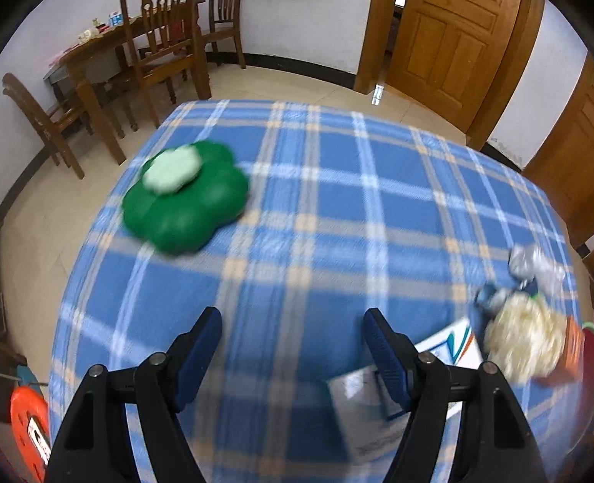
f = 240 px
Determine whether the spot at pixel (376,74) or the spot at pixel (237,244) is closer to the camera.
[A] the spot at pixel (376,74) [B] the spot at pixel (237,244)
B
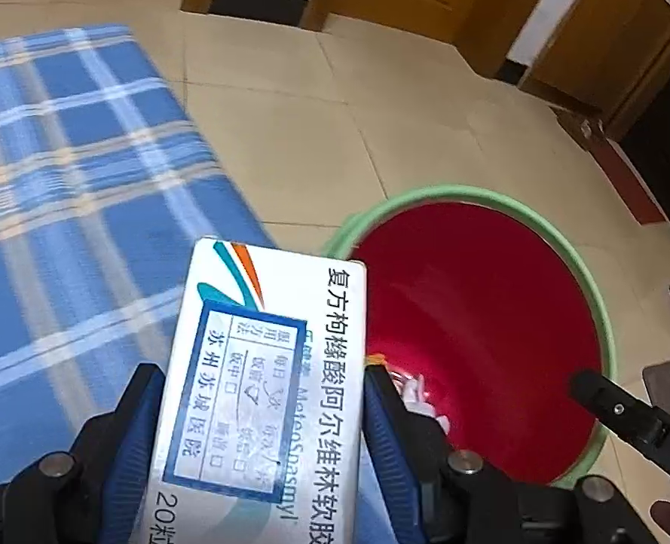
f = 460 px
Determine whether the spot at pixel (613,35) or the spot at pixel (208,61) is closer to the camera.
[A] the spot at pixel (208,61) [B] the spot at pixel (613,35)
A
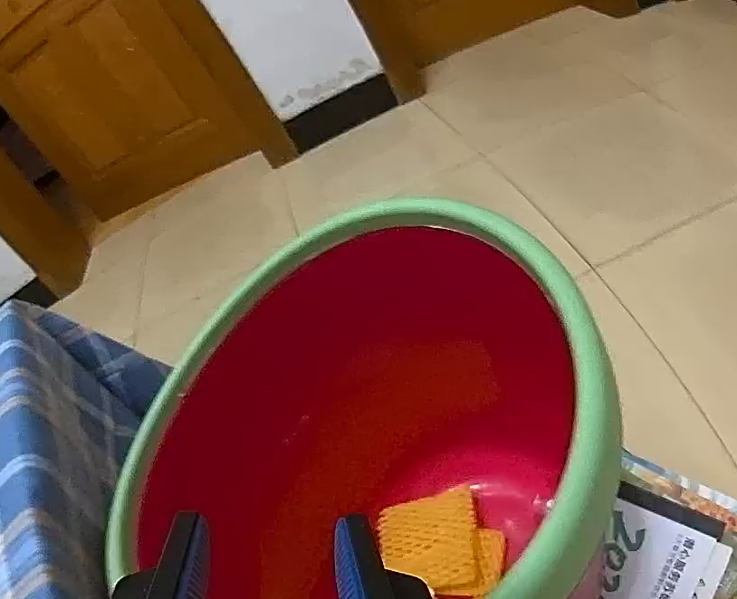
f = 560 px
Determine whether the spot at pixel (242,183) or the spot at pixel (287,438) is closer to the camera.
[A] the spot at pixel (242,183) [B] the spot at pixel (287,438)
B
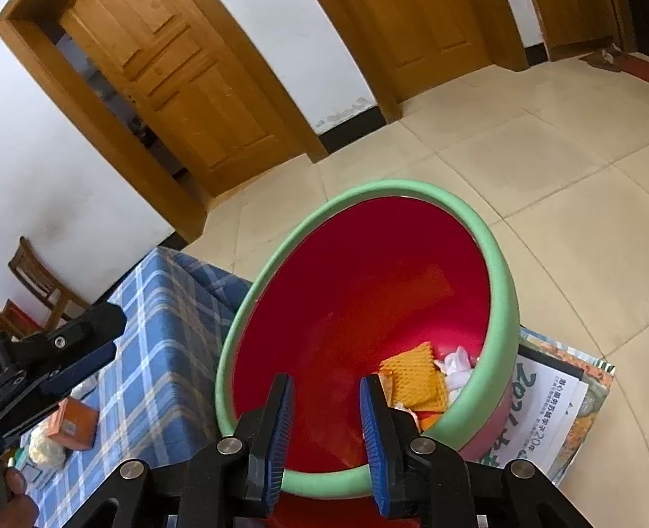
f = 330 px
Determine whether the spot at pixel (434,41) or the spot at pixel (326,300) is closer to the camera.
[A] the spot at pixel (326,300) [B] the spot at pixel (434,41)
A
